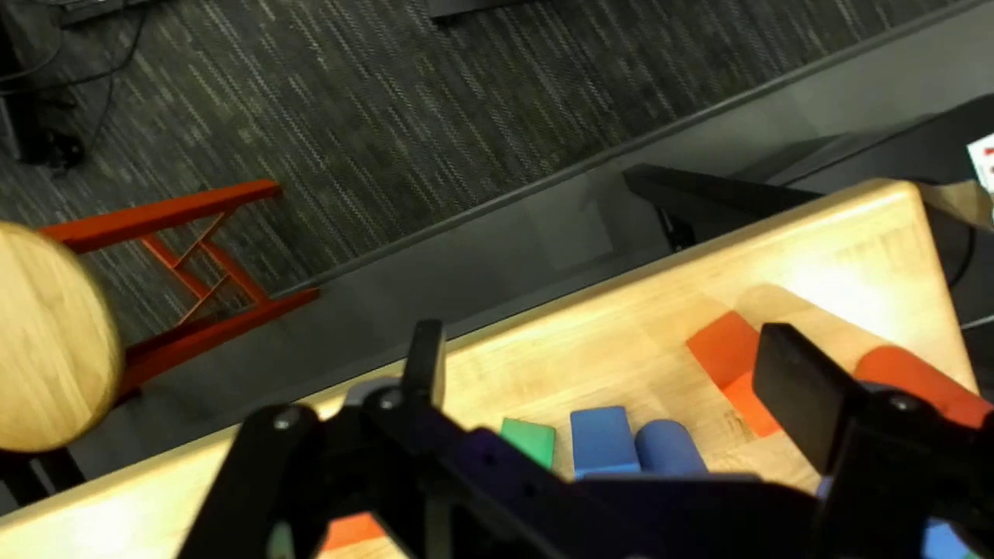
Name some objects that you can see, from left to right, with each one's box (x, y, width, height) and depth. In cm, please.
1. wooden stool: [0, 181, 318, 276]; 79.9 cm
2. blue cube: [571, 407, 70, 73]; 34.7 cm
3. blue cylinder: [635, 420, 72, 56]; 35.4 cm
4. orange block: [686, 311, 73, 79]; 33.3 cm
5. orange block: [854, 346, 140, 82]; 34.3 cm

